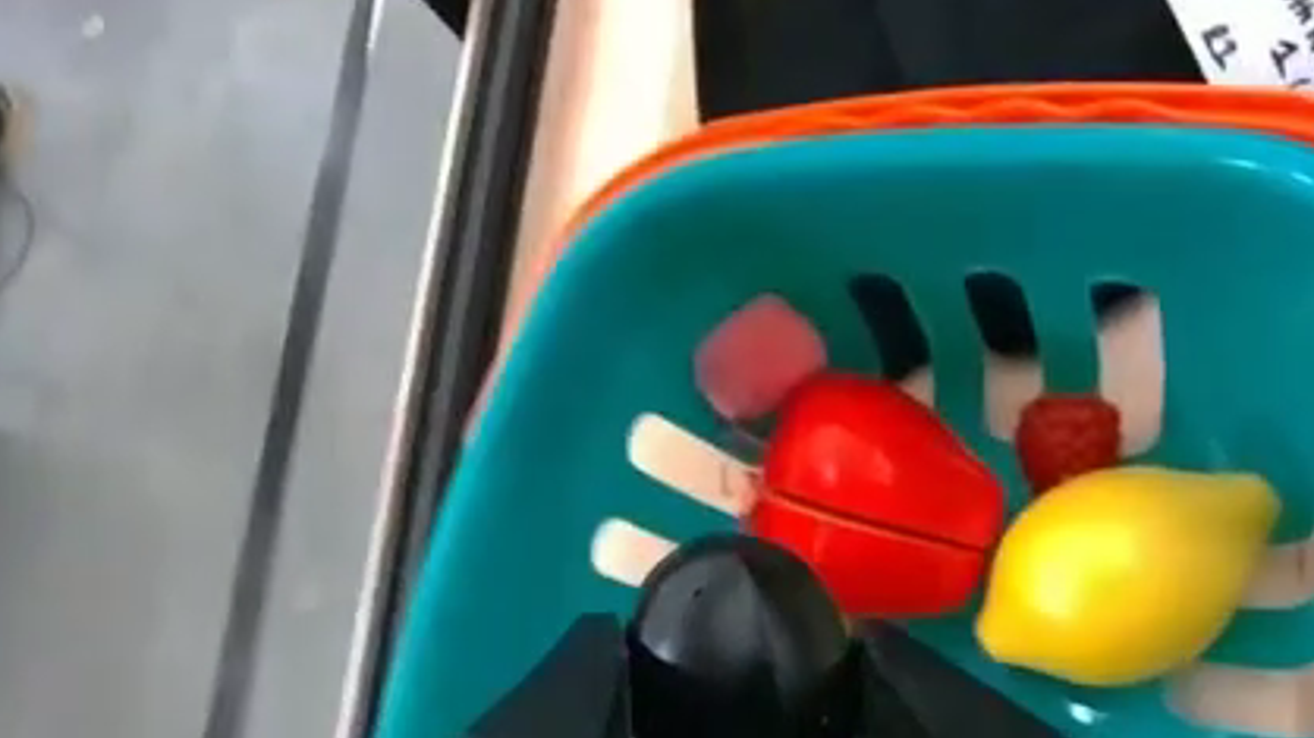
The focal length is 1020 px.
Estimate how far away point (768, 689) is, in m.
0.091
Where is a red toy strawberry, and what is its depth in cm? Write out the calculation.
Pixel: (1067, 428)
Edges: (1019, 453), (1118, 413)
Span in pixels = √((1118 − 1019)² + (453 − 413)²) = 107 px
True span ≈ 2.2 cm
Distance from the camera = focal length × true span / span in pixels = 1020 × 2.2 / 107 = 21.0 cm
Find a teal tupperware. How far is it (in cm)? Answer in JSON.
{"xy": [1284, 259], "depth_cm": 16.4}
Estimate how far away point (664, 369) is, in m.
0.235
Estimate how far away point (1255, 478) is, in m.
0.200
